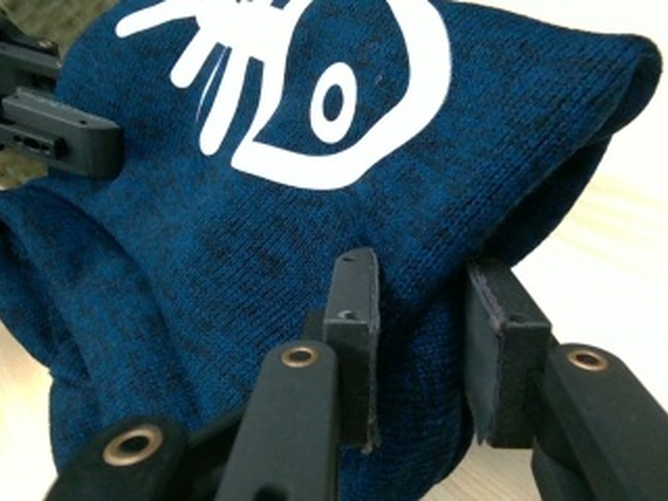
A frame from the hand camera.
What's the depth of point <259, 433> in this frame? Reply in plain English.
The camera is 2.0 inches from point <259, 433>.
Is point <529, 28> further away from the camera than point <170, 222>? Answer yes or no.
no
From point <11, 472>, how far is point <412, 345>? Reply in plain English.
~10.6 inches
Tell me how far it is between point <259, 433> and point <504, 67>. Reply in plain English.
Around 2.9 inches.
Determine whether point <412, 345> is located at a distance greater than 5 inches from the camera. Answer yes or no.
no
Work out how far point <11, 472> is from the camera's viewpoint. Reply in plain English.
Close to 10.0 inches.
